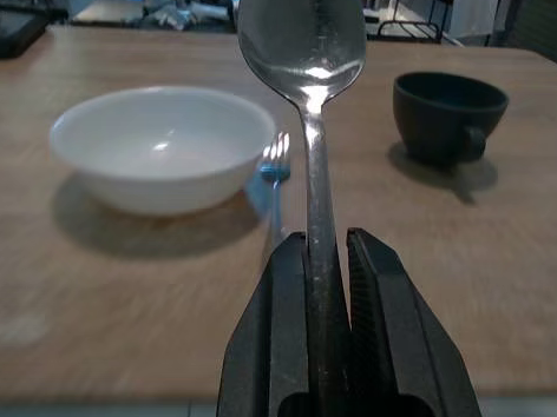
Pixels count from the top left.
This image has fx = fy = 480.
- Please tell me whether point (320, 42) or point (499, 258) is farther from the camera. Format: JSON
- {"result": "point (499, 258)"}
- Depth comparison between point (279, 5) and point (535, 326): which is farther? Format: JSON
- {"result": "point (535, 326)"}
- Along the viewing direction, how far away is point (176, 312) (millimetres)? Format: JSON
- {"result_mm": 241}
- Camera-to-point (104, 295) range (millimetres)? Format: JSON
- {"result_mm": 248}
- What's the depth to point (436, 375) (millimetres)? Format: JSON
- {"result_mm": 69}
